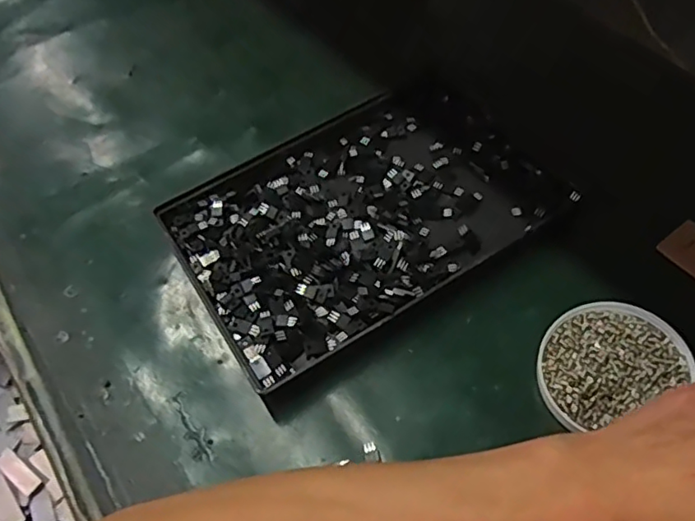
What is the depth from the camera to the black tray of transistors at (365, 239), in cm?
46.4
